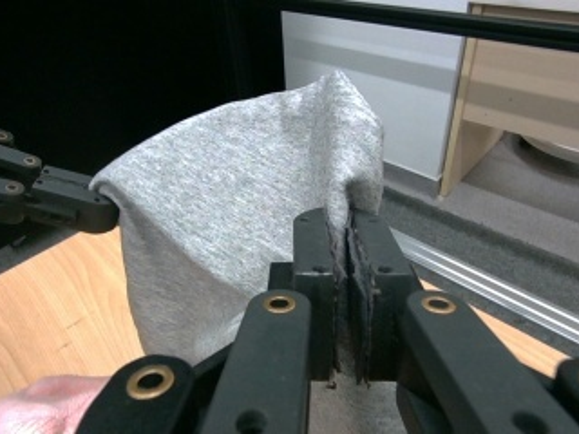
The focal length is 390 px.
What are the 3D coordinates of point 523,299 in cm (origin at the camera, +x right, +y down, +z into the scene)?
(65.6, 23.0, 106.9)

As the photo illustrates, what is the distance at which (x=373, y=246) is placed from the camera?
8.9 cm

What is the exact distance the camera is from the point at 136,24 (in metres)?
1.30

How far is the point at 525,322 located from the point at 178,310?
110.3cm

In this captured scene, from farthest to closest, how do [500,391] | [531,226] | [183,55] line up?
[183,55]
[531,226]
[500,391]

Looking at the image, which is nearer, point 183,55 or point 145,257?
point 145,257

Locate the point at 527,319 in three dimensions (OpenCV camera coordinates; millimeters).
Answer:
(643, 276, 1032)

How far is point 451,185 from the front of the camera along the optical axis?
1464 mm

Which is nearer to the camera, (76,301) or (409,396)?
(409,396)

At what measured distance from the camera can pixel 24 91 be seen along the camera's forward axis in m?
1.17

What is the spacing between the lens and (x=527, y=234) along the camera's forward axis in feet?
4.15

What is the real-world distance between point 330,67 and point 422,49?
1.310 ft

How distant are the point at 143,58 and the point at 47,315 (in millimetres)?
1167

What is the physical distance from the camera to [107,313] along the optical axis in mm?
430

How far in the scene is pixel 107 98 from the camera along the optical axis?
134.6cm

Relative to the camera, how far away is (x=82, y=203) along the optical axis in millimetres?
197

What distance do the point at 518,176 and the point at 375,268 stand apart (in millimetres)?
1689

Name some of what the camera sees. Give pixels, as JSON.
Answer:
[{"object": "grey cloth", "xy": [256, 217]}]
